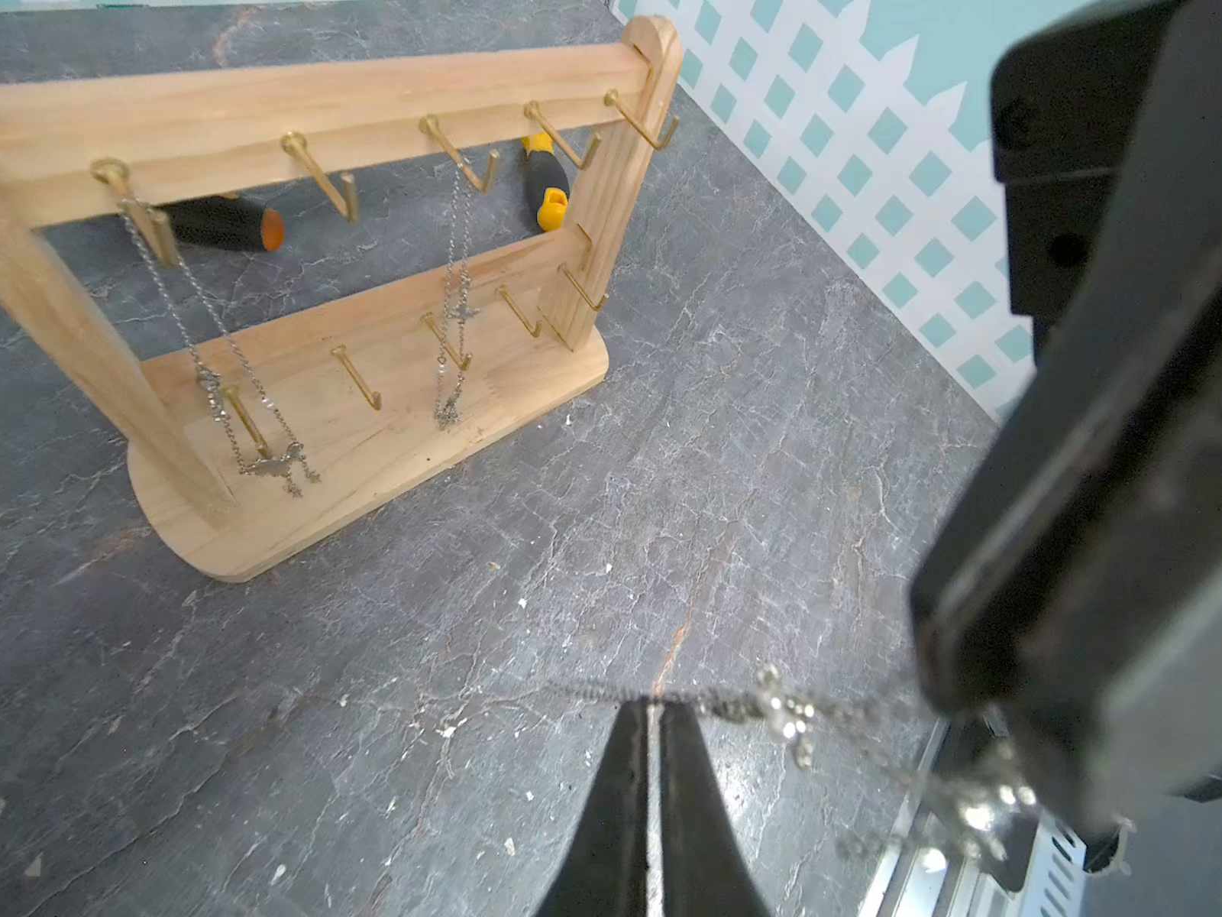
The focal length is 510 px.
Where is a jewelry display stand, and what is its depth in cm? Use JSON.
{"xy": [211, 131], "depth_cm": 12.7}
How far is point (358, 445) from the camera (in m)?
0.27
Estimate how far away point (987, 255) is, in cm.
51.9
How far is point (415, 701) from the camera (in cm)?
24.2
